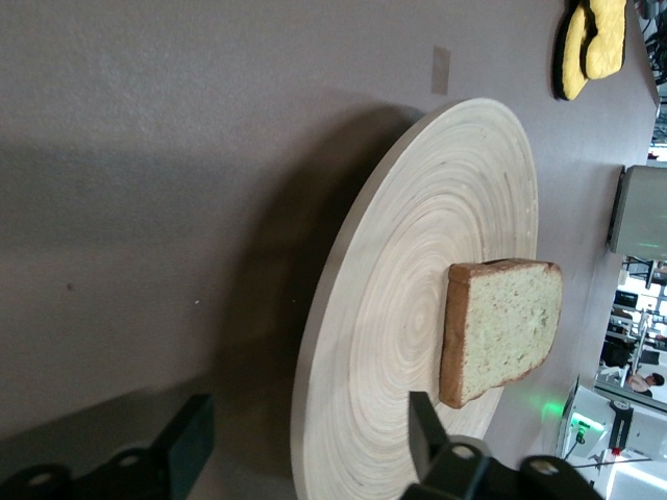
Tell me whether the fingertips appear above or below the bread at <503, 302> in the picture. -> The fingertips appear below the bread at <503, 302> in the picture.
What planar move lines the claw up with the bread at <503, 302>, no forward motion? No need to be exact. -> Approximately 6 inches to the right and 0 inches up.
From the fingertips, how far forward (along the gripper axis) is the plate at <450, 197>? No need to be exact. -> 5 inches more.
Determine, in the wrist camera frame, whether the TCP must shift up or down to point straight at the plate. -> The gripper should go up.
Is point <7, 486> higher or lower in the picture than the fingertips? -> In the picture, point <7, 486> appears lower than the fingertips.
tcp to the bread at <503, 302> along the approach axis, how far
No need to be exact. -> The bread at <503, 302> is 7 inches ahead.
